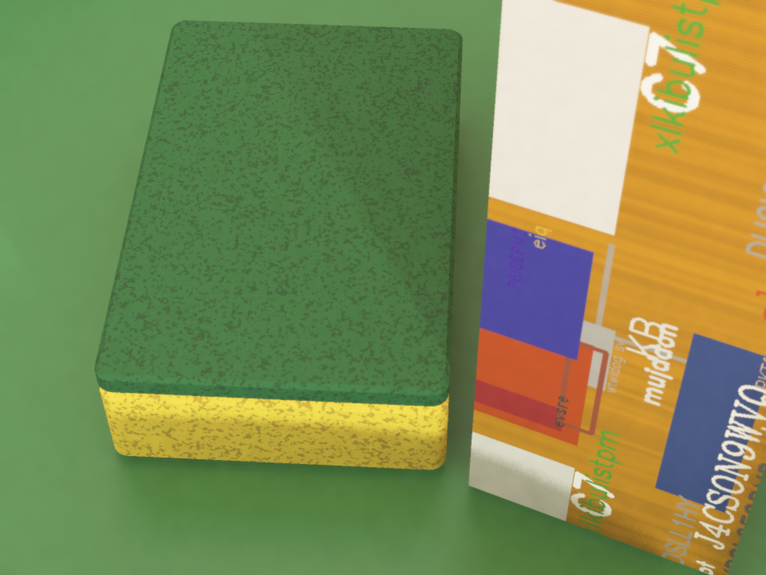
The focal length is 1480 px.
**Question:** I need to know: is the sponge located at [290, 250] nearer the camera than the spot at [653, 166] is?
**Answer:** No

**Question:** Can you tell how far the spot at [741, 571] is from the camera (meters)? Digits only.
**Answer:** 0.309

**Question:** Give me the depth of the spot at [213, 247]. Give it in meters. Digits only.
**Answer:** 0.327

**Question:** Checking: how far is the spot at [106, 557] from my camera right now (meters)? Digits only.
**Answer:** 0.312

